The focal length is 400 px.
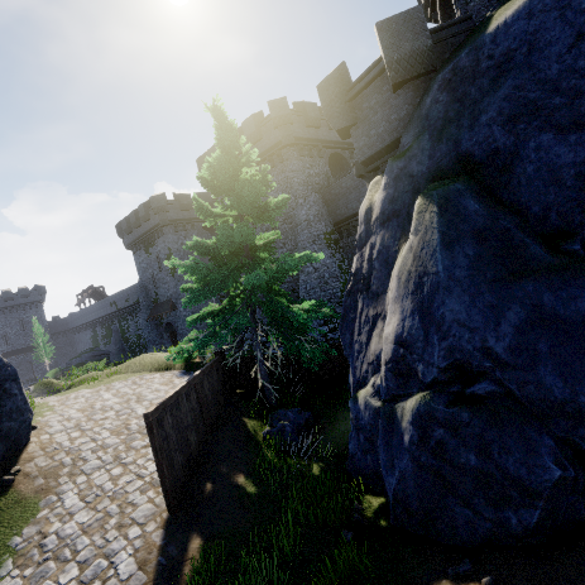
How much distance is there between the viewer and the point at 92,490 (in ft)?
30.8

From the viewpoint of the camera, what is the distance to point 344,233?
95.7 ft

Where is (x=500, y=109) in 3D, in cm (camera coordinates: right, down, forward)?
(462, -406, 838)

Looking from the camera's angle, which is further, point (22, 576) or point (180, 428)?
point (180, 428)

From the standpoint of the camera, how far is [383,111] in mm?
12629

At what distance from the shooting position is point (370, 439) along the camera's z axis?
367 inches

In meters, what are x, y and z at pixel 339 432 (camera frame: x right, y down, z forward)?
(1.48, 4.27, 12.68)

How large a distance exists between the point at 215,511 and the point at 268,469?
6.43ft

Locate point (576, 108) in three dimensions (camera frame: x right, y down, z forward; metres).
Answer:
(5.46, -3.54, 7.16)

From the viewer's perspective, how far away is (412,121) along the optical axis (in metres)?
11.0

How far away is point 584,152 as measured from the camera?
6.94 m

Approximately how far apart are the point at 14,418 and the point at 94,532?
14.5ft

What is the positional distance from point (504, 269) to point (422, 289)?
1512 mm

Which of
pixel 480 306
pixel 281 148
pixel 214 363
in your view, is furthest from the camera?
pixel 281 148

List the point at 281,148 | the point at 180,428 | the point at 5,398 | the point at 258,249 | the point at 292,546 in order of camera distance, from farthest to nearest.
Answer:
the point at 281,148
the point at 258,249
the point at 5,398
the point at 180,428
the point at 292,546

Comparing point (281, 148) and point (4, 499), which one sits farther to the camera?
point (281, 148)

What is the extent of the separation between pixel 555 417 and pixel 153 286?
152 ft

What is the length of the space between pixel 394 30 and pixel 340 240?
18.7 m

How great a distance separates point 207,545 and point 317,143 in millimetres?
27148

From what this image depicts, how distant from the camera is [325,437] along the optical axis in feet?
40.7

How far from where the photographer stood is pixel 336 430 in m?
12.7

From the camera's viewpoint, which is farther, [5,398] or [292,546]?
[5,398]

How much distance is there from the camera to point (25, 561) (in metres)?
7.91
